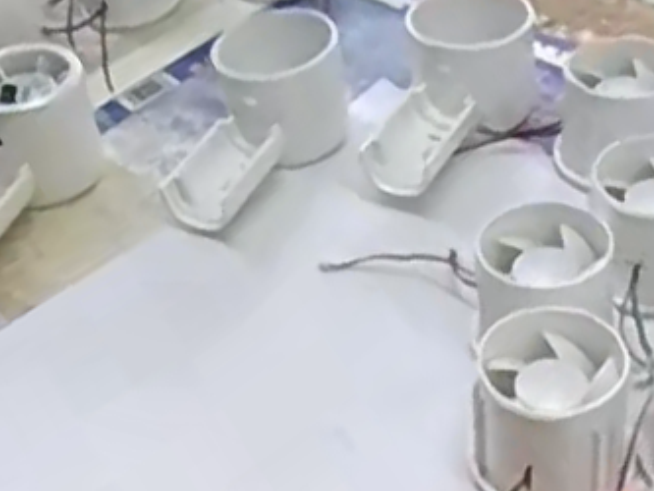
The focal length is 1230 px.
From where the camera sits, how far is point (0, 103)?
0.569 m

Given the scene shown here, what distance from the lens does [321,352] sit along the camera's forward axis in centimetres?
51.6

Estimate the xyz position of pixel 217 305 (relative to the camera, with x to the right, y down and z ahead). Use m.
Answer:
(-0.047, 0.026, 0.535)

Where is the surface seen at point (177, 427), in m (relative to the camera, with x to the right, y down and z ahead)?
(-0.061, 0.074, 0.507)

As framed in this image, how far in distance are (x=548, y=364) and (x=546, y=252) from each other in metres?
0.060

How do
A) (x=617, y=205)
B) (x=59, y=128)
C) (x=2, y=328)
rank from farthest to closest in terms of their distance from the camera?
(x=59, y=128) > (x=2, y=328) > (x=617, y=205)

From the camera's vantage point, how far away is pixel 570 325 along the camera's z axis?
1.409 ft

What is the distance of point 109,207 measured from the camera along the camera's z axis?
1.922 feet

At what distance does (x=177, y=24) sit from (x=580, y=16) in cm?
22.8

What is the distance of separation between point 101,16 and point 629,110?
1.042ft

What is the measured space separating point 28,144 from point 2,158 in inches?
0.51

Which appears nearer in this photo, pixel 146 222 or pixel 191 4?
pixel 146 222

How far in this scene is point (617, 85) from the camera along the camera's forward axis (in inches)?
21.37

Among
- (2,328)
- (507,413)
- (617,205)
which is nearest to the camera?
(507,413)

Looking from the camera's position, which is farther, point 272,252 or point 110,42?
point 110,42

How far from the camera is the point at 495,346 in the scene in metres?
0.426

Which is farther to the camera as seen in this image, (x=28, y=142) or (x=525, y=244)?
(x=28, y=142)

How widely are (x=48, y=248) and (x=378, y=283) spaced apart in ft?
0.507

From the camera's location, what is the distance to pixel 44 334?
0.523 metres

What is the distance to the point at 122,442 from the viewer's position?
0.503 metres

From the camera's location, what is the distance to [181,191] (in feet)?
1.823

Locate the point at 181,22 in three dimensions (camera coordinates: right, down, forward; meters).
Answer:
(-0.083, -0.128, 0.708)

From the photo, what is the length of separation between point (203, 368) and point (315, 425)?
5.5 cm
